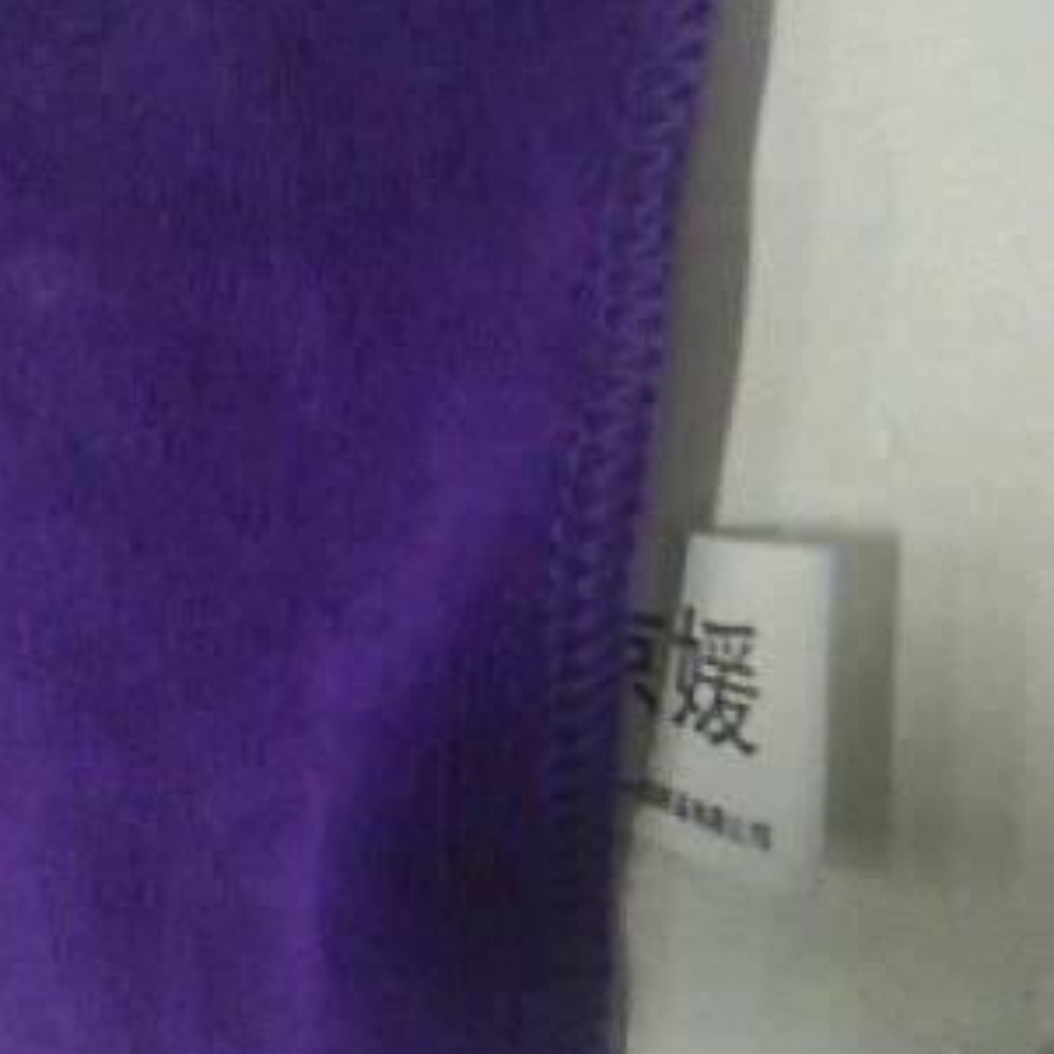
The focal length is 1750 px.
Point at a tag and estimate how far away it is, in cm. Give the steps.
Pixel: (730, 667)
Edge pixels: (724, 871), (735, 539)
Span in pixels = sqrt((735 - 724)^2 + (871 - 539)^2) = 332 px
Physical span ≈ 2.4 cm
Depth = focal length * physical span / span in pixels = 1750 * 2.4 / 332 = 12.7 cm
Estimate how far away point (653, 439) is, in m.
0.119
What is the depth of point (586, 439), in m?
0.122
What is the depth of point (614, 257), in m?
0.118
